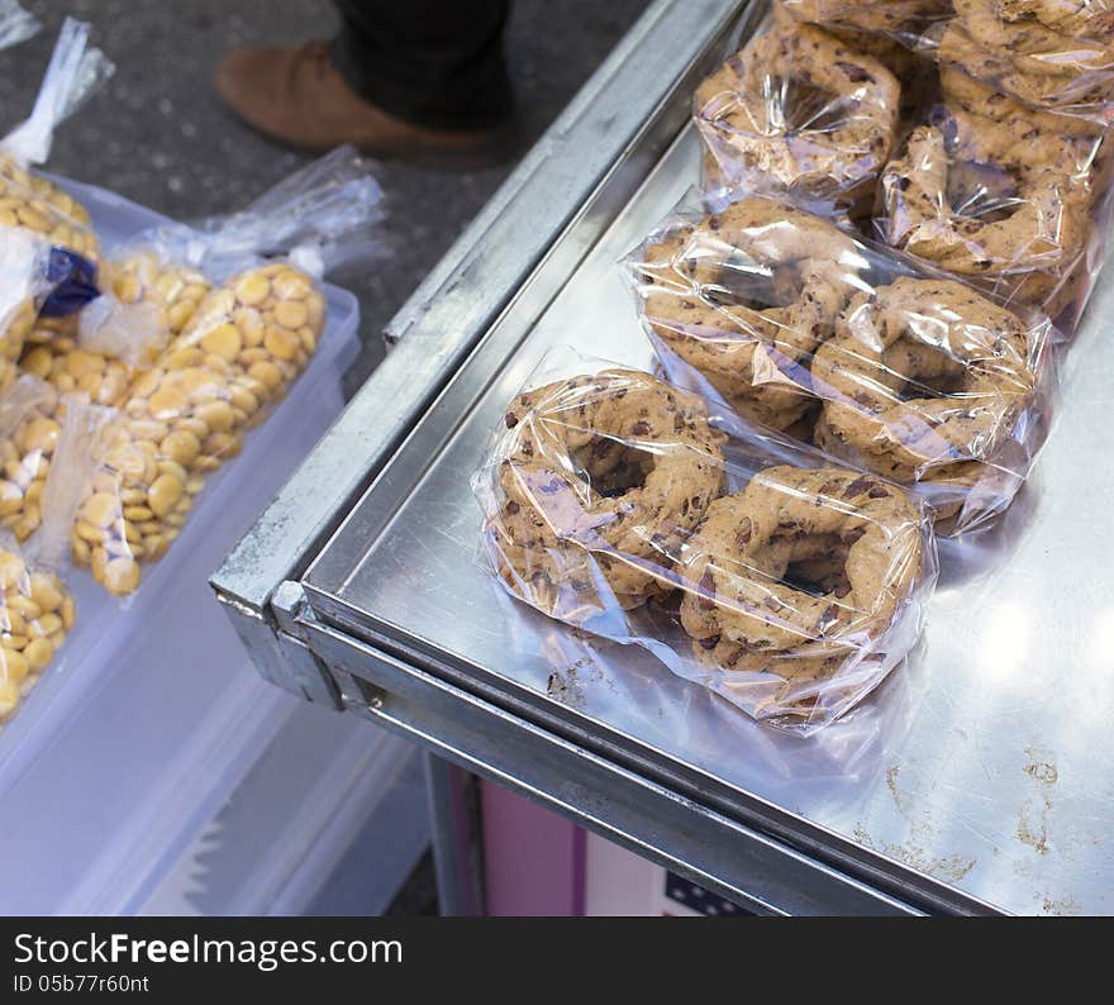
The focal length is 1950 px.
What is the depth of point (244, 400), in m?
0.97
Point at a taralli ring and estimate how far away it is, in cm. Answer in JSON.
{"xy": [799, 579], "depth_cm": 75.2}
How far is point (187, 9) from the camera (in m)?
1.76
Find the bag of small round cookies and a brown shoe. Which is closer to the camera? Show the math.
Bag of small round cookies: at (705, 542), depth ≈ 73.8 cm
Brown shoe: at (336, 110), depth ≈ 163.9 cm
Depths: 73.8 < 163.9
Answer: bag of small round cookies
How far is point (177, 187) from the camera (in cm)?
160.9
